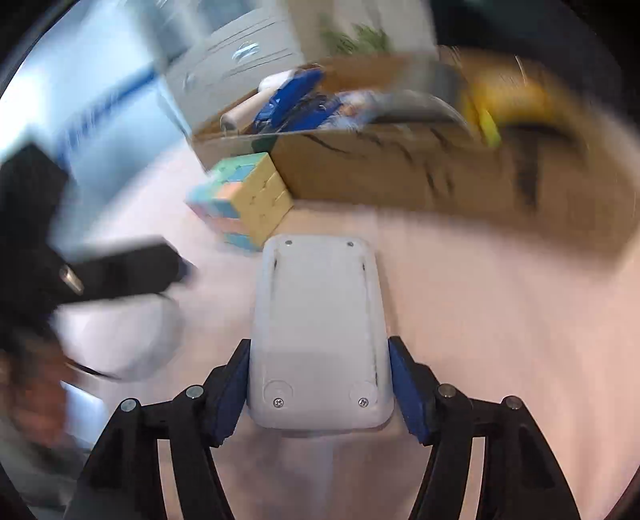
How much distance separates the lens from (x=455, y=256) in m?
0.156

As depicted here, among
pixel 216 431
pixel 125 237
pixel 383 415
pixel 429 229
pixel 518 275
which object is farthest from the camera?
pixel 125 237

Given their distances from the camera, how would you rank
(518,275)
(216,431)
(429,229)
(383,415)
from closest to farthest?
(216,431)
(383,415)
(518,275)
(429,229)

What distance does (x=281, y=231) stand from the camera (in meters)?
0.218

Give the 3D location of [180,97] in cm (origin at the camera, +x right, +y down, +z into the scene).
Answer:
(-73.7, -94.4, 89.3)

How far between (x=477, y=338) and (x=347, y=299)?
0.279 feet

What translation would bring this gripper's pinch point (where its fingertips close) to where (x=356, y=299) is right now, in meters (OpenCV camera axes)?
(0.019, -0.023, 0.008)

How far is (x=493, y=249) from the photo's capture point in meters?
0.148

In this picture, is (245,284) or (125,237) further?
(125,237)

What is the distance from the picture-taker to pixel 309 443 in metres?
0.122

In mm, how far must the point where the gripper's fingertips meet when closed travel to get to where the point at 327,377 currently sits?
22

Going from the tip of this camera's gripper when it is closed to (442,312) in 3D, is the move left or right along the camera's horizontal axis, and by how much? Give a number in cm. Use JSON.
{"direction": "right", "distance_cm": 7.6}

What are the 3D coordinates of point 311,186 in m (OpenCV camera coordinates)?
(-0.007, -0.078, 0.207)

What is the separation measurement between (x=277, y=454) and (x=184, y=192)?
0.397 m

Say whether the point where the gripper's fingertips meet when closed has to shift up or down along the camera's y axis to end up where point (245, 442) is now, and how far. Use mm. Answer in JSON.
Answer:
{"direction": "down", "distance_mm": 74}

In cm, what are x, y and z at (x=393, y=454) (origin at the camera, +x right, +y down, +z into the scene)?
(4.1, 9.9, 10.6)

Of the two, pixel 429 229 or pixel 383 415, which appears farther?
pixel 429 229

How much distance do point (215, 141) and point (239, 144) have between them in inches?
1.32

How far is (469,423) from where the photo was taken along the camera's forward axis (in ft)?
0.188

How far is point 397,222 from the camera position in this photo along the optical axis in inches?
7.36

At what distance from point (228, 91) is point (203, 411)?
117.9 cm

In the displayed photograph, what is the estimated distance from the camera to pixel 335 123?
0.197 m

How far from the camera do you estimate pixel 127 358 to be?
0.656ft

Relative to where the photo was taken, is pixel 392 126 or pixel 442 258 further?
pixel 442 258

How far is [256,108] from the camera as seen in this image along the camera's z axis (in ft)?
0.821

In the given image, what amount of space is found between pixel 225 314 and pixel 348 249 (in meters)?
0.112

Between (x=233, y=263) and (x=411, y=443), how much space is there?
0.201 m
